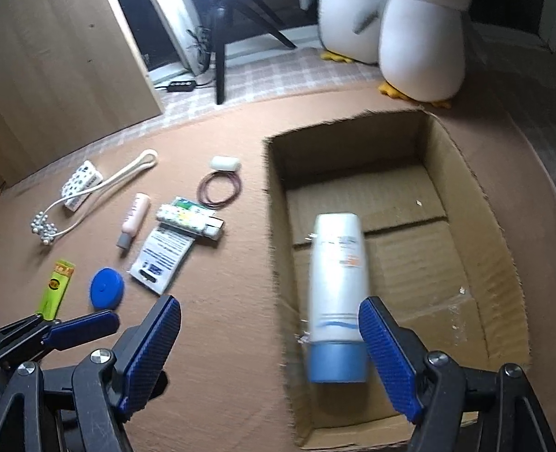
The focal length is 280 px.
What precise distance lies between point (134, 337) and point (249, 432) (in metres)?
0.18

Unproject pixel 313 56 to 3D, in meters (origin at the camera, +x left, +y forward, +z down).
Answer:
(-0.065, 0.437, -0.300)

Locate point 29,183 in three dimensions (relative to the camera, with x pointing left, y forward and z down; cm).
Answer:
(60.2, 48.5, -10.3)

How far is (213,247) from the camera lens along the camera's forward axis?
0.29m

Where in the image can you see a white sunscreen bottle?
[336,287]

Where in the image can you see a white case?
[224, 164]

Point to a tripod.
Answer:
(221,43)

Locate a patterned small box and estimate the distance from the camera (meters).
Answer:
(81, 185), 0.362 meters

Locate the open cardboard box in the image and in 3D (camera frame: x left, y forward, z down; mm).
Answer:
[498,236], at (-168, 168, 9)

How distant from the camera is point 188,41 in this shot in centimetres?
42.2

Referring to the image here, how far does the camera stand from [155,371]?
2.94 inches

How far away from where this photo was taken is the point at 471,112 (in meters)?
0.30

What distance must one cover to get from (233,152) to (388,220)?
0.21 m

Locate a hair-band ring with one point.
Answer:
[220,189]

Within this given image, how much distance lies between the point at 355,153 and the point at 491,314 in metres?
0.20

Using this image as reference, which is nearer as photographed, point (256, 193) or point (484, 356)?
point (484, 356)

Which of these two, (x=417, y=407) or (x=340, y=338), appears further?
(x=340, y=338)

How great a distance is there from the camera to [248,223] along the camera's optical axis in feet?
0.96

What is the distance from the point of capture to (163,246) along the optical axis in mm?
292

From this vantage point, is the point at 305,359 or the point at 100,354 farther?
the point at 305,359

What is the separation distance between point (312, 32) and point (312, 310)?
0.51 m

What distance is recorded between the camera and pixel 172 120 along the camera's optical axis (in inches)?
16.78

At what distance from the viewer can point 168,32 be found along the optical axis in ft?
1.34
